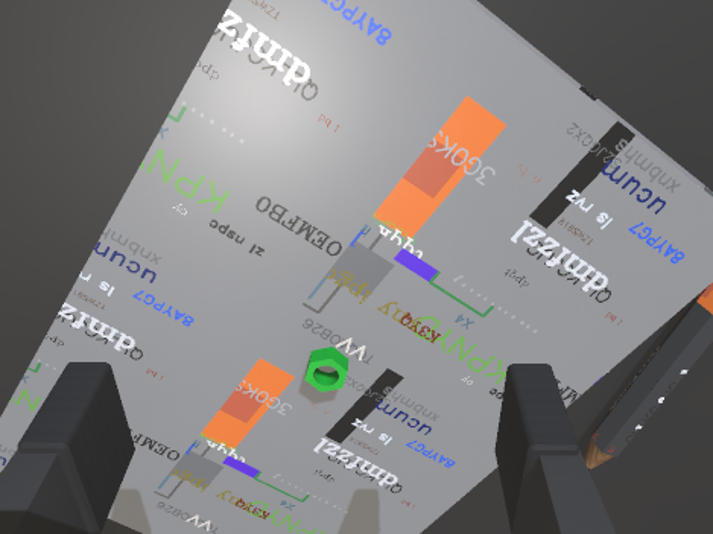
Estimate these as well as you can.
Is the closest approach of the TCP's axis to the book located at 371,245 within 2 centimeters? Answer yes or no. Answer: Yes
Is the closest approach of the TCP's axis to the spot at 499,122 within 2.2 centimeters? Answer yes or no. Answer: No
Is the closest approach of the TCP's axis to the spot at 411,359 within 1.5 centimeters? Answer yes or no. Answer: No
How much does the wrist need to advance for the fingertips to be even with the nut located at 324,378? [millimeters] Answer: 47
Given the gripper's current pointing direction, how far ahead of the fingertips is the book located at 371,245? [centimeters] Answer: 5.1
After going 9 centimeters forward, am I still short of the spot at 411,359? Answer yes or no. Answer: No
